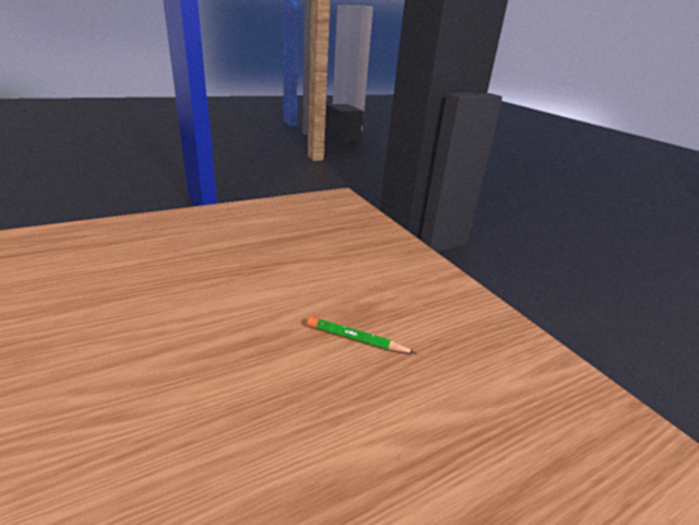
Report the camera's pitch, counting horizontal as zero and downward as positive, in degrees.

About 30 degrees

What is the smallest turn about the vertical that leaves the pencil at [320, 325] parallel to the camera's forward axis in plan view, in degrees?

About 72 degrees

